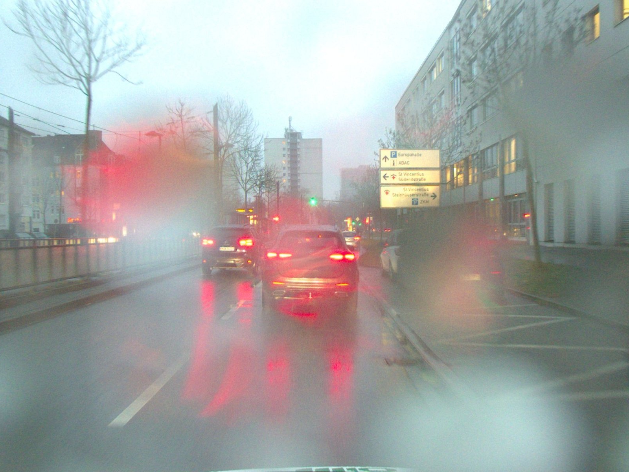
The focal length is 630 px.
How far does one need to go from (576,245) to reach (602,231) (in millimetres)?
2773

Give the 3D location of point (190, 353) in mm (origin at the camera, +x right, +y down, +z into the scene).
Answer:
(-1546, 1391, 7921)

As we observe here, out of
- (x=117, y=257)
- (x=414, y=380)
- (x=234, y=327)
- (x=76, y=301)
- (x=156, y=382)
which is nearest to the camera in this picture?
(x=156, y=382)

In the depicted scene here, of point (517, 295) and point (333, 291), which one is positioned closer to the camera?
point (333, 291)

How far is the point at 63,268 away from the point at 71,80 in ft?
16.9

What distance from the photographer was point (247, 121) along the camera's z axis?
42.1 meters

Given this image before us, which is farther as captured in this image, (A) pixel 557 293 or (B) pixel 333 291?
(A) pixel 557 293

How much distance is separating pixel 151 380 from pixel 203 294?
13.8m

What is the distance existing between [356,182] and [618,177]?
35.5 feet

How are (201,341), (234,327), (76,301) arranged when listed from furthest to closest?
(76,301) → (234,327) → (201,341)

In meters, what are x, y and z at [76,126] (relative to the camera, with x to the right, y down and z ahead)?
(-6.15, -2.70, 16.34)

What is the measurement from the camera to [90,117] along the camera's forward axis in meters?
16.4

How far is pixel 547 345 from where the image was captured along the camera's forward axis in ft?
26.8

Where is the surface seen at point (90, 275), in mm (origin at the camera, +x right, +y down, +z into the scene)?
(-5340, 898, 15142)

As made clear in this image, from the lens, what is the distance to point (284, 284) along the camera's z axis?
1128cm

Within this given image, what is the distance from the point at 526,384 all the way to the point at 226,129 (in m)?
37.5

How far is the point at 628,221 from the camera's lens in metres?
25.5

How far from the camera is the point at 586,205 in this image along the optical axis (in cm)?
2890

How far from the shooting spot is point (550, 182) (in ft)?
109

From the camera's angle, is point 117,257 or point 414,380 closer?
point 117,257

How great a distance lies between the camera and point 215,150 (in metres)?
36.5

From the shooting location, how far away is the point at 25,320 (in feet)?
33.1

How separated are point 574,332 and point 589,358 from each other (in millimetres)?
1652
